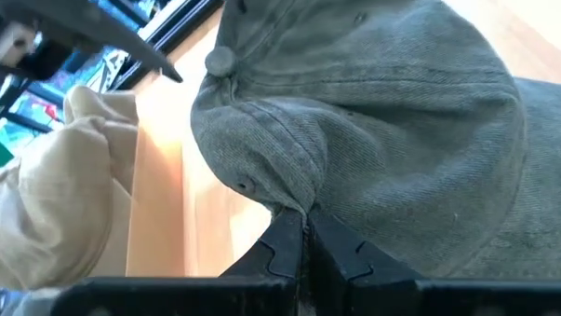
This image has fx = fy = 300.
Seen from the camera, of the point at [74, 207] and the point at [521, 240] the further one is the point at [74, 207].
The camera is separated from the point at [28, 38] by 16 cm.
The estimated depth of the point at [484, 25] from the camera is 22 cm.
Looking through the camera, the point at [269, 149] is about 10 cm away.
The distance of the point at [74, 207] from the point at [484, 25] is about 36 cm.
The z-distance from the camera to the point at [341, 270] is 6 cm.
